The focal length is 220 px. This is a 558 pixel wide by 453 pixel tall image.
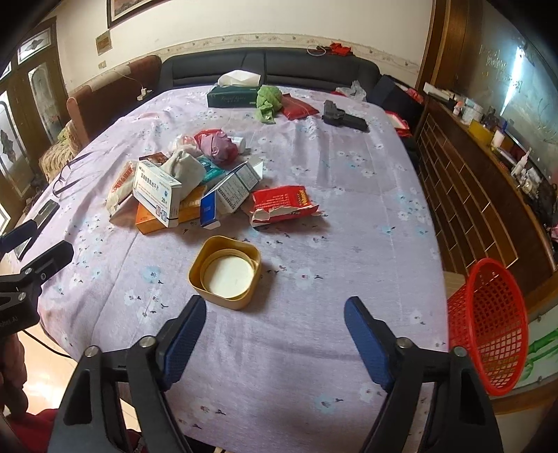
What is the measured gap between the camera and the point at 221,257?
0.237 meters

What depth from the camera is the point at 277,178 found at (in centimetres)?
32.0

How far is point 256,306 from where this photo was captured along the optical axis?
0.209 metres

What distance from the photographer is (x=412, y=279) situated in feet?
0.733

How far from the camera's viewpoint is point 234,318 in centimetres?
20.0

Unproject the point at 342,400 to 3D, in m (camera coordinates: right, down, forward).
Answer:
(0.062, 0.149, 0.151)

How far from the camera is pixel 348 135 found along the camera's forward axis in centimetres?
42.6

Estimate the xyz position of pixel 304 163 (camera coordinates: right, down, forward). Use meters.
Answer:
(0.050, -0.131, 0.345)

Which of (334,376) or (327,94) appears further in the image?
(327,94)

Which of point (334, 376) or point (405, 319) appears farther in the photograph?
point (405, 319)

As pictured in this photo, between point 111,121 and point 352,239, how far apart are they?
6.108 feet

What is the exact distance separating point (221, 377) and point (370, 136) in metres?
0.533

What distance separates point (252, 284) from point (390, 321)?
0.503 feet

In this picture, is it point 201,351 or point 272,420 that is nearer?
point 272,420

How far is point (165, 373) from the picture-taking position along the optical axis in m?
0.058

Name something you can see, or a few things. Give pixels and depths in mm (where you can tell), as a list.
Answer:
- tissue box (232, 96): 466 mm
- torn red packet (283, 204)
- white medicine box (157, 193): 217 mm
- green cloth (269, 101): 440 mm
- red pouch (296, 106): 462 mm
- red mesh basket (488, 328)

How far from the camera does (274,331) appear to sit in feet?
0.636

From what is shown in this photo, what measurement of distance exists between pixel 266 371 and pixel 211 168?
0.276 meters
